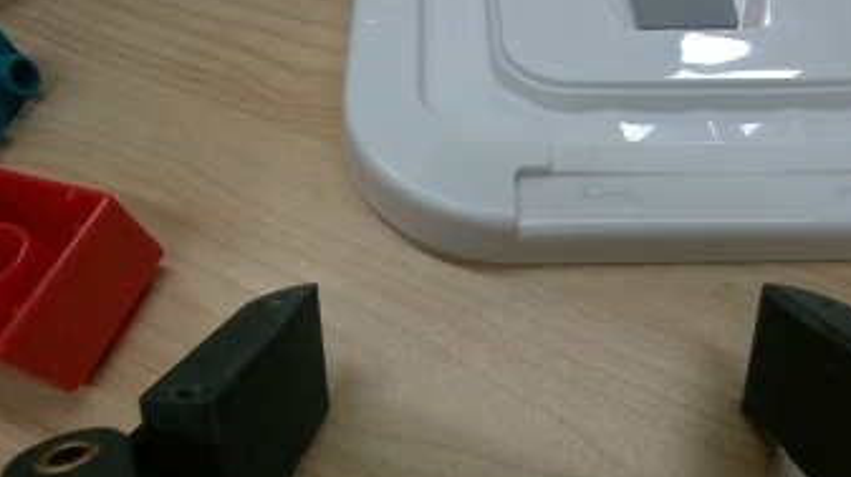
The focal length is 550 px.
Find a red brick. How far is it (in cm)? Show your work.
Location: (44, 288)
Opposite edges: (21, 368), (67, 185)
Size in the image = √((67 - 21)² + (368 - 185)²) = 189 px
True size ≈ 3.2 cm
Depth = focal length · true size / size in the image = 550 · 3.2 / 189 = 9.3 cm
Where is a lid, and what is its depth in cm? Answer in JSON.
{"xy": [678, 132], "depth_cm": 12.7}
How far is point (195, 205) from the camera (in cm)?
12.3
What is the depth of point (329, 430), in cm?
9.9
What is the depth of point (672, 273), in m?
0.11
